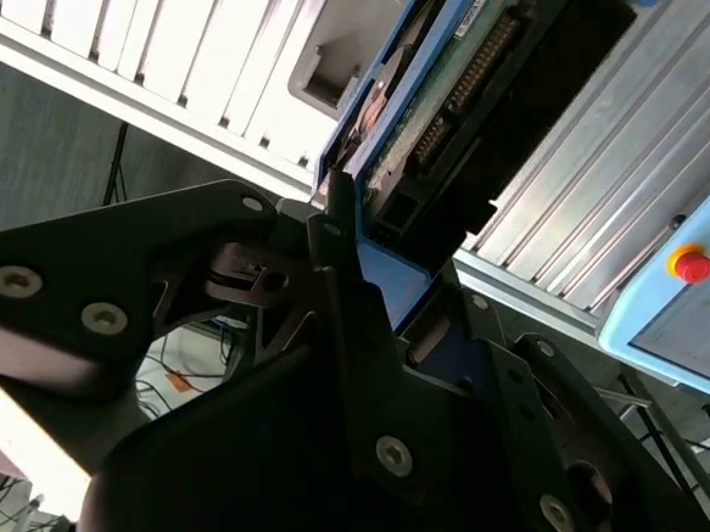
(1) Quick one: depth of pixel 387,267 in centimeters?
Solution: around 13.7 cm
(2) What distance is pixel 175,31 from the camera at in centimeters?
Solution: around 39.2 cm
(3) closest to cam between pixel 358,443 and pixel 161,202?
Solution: pixel 358,443
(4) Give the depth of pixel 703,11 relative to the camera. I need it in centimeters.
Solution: around 38.7 cm
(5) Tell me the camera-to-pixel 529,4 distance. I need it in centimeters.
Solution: around 11.0 cm
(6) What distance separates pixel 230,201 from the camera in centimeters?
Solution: around 10.8 cm
